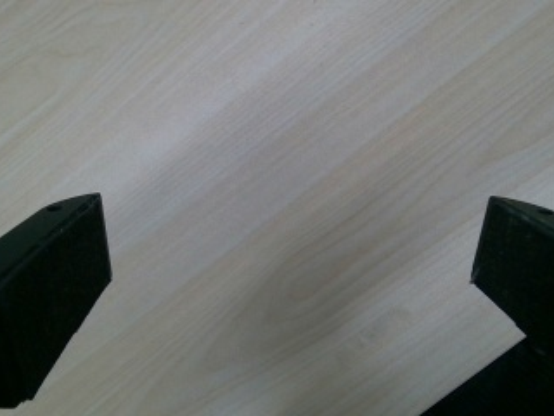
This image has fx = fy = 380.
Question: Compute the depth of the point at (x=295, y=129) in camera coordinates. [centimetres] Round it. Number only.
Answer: 18

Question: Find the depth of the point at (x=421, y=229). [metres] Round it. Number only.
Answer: 0.17

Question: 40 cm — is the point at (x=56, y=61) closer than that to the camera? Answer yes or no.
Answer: yes

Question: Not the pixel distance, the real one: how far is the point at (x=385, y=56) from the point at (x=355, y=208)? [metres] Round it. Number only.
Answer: 0.08

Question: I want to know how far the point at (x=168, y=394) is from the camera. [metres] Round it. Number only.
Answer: 0.17

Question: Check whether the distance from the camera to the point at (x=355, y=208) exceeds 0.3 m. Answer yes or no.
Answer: no

